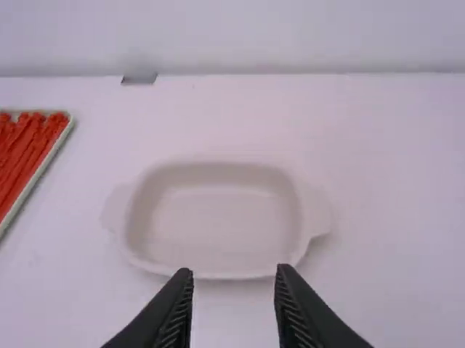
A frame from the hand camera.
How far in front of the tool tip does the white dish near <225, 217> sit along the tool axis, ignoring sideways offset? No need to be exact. 21 centimeters
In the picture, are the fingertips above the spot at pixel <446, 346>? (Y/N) Y
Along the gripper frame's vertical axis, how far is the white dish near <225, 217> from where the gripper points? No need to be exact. down by 12 centimeters
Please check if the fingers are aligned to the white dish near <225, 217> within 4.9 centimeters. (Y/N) N
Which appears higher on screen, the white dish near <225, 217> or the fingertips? the white dish near <225, 217>
